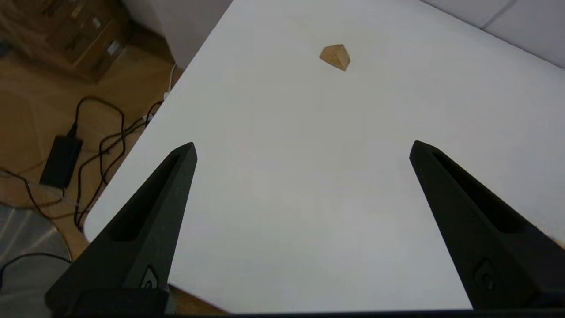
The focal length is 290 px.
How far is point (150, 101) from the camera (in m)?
1.167
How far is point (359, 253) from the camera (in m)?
0.385
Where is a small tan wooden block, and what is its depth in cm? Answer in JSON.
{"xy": [334, 54], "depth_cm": 44.3}
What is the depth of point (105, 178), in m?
1.067
